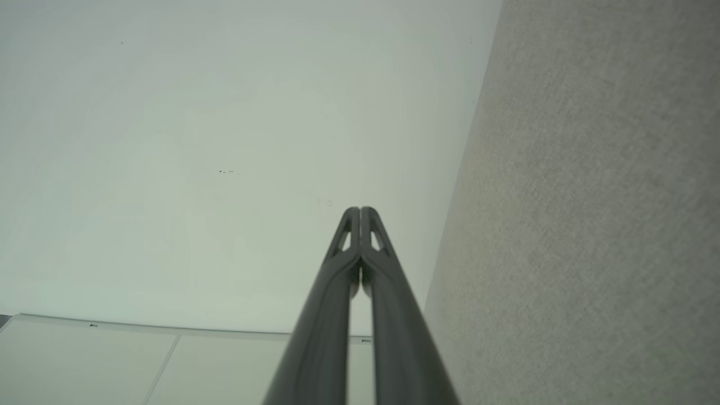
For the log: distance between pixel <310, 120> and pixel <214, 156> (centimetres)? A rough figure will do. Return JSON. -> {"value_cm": 26}
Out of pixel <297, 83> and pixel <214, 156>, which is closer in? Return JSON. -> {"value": "pixel <297, 83>"}
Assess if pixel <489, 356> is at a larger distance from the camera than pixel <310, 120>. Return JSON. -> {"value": false}
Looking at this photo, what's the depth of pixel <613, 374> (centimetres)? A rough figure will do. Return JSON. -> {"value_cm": 14}
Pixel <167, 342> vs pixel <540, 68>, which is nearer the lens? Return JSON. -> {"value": "pixel <540, 68>"}
